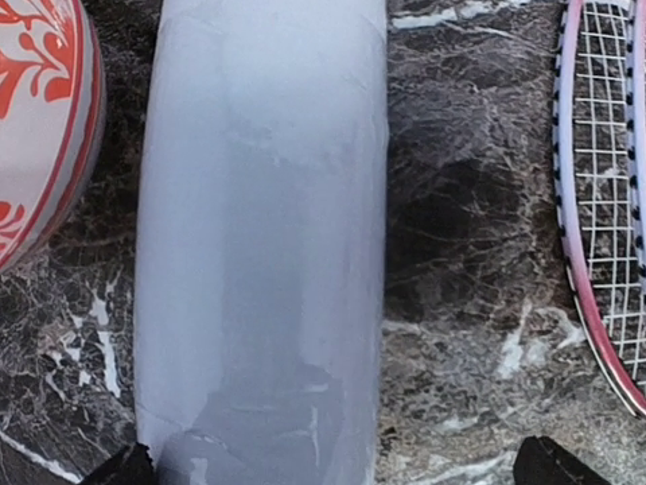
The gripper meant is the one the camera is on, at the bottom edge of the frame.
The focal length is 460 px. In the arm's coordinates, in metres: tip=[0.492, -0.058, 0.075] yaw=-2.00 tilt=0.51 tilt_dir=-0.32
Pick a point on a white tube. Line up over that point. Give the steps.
White tube: at (260, 253)
Where the gripper would land: (338, 473)
Gap right in the picture ≈ -0.014 m
Gap up in the picture ≈ 0.050 m
Picture right, in the arm's axes = (cos(yaw), sin(yaw)) = (cos(-2.00), sin(-2.00)) = (-0.416, -0.909)
Picture up, in the arm's axes = (-sin(yaw), cos(yaw)) = (0.909, -0.416)
Move = gap right × picture right + gap up × picture up = -0.014 × (-0.416, -0.909) + 0.050 × (0.909, -0.416) = (0.051, -0.008) m
New position = tip + move = (0.492, -0.058) + (0.051, -0.008) = (0.543, -0.066) m
Length of the move = √(0.051² + (-0.008)²) = 0.052 m
Already lined up (within 0.02 m)? 0.052 ≥ 0.02, so no
